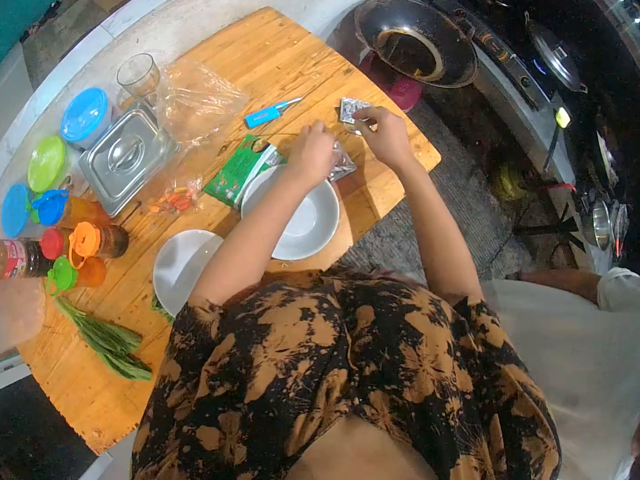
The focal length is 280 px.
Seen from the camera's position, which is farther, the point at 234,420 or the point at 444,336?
the point at 444,336

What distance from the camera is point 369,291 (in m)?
0.275

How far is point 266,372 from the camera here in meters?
0.201

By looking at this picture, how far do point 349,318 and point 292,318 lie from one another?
0.065 meters

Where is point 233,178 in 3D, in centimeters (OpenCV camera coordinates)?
(-15.2, -11.0, 46.8)

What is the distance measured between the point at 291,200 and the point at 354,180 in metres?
0.188

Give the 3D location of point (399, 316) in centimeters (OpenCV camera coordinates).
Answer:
(7.3, 6.8, 24.0)

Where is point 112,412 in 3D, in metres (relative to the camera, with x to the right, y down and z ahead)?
(-0.465, 0.393, 0.406)

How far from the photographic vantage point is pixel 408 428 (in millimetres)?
169

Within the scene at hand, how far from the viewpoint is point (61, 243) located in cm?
34.0

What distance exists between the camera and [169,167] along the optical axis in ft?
1.344

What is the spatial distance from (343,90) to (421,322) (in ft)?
1.648

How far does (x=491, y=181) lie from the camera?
4.681 ft

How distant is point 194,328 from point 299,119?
430mm

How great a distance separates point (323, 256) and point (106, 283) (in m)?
0.454

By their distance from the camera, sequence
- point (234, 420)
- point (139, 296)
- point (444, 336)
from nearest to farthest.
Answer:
1. point (234, 420)
2. point (444, 336)
3. point (139, 296)

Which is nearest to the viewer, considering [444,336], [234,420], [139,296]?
[234,420]

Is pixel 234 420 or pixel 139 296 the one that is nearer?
pixel 234 420

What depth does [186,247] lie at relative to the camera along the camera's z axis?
44.4cm

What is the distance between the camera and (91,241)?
0.344m

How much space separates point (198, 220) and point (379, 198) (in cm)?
34.9

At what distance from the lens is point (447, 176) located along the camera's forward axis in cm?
147.3
